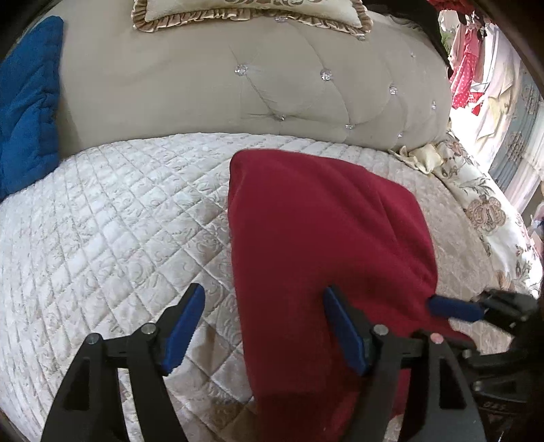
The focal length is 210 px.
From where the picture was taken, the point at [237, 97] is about 13 inches away.
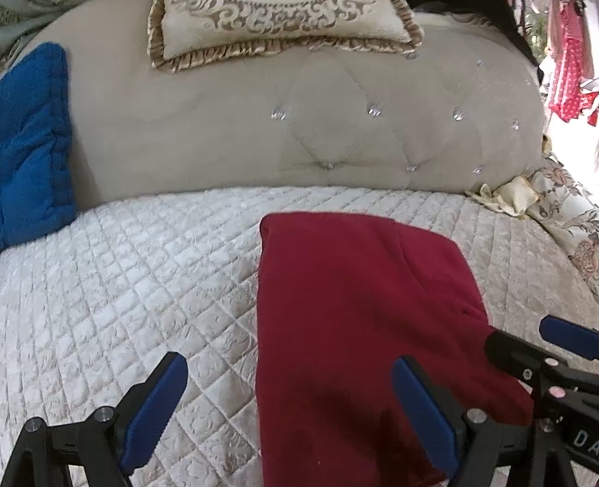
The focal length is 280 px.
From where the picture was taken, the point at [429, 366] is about 6 inches away.
